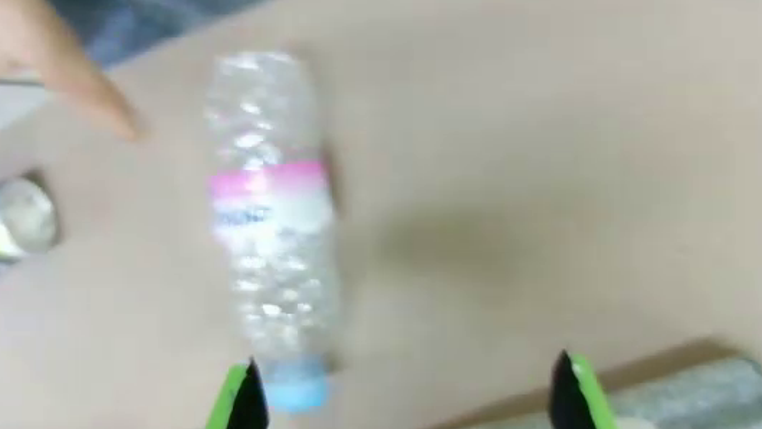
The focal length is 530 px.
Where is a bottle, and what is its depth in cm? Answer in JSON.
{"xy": [266, 251], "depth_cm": 22.3}
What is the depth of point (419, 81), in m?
0.249
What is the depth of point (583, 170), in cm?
24.7
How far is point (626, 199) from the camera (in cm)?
24.6
